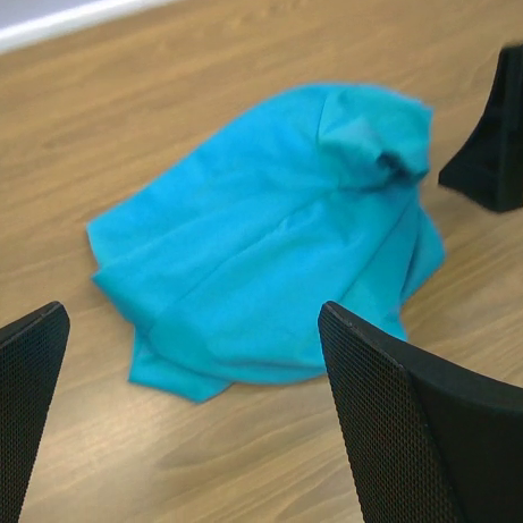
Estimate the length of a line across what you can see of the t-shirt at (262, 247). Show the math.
Actual size ≈ 27.7 cm
Endpoints: (112, 303), (419, 190)
Size in pixels = √((419 − 112)² + (303 − 190)²) = 327 px
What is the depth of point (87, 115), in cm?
45.3
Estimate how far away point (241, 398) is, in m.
0.350
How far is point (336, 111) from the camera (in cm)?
40.3
